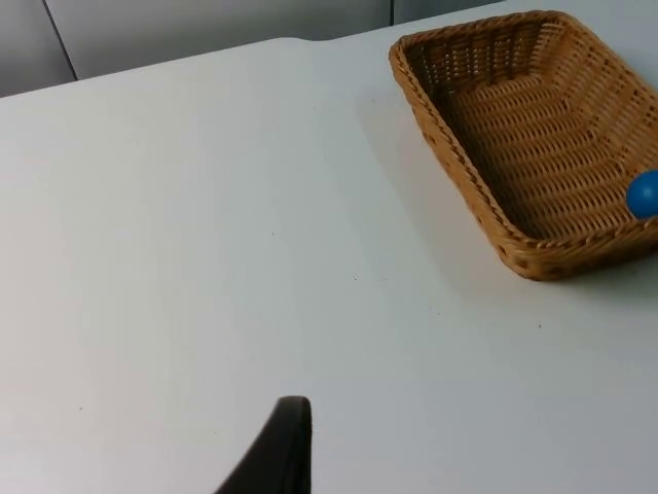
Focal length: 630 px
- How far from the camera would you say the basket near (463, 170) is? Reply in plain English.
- The estimated depth of the basket near (463, 170) from the camera is 0.481 m.
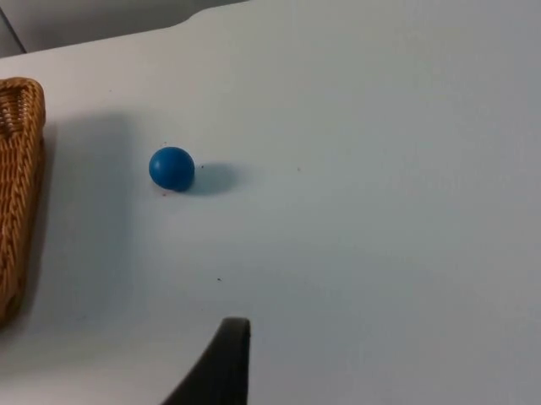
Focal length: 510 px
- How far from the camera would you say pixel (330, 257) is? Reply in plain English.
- The estimated depth of pixel (330, 257) from the camera is 0.441 m.
